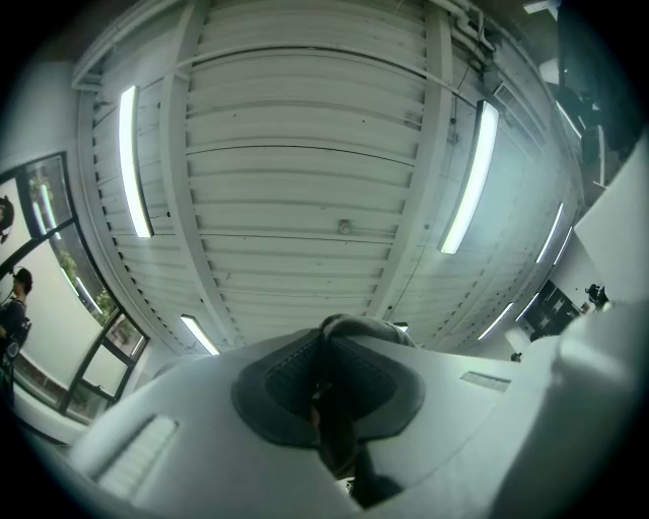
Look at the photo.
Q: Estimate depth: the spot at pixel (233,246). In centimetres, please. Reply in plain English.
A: The camera sees the spot at pixel (233,246) at a depth of 126.2 cm.
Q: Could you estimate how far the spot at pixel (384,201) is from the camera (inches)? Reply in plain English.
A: In camera coordinates, the spot at pixel (384,201) has a depth of 44.8 in.
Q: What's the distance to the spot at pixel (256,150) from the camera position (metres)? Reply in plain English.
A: Seen from the camera, the spot at pixel (256,150) lies at a depth of 0.879 m.
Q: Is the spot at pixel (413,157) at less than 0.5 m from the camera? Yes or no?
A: No.
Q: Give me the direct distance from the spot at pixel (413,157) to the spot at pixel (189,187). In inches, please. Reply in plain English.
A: From the spot at pixel (413,157) to the spot at pixel (189,187) it is 70.8 in.
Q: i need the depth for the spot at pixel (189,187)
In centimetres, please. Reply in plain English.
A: From where the picture was taken, the spot at pixel (189,187) is about 93.0 cm away.
